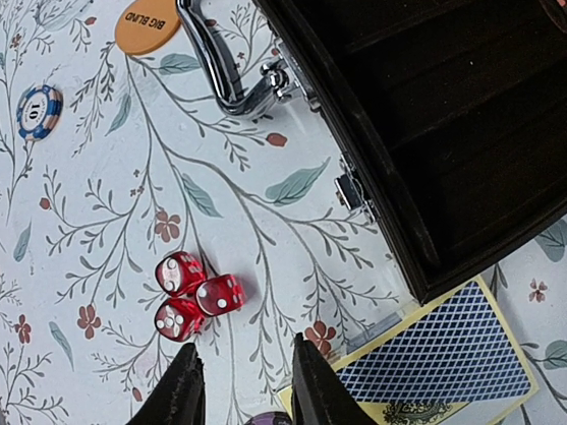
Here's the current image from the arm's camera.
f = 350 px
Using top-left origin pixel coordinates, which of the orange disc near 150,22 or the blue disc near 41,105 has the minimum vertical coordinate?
The orange disc
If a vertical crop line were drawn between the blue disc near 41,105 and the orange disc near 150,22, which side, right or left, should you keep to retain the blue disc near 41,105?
Left
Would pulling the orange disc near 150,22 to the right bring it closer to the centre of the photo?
Yes
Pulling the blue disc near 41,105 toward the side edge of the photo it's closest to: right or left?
Left
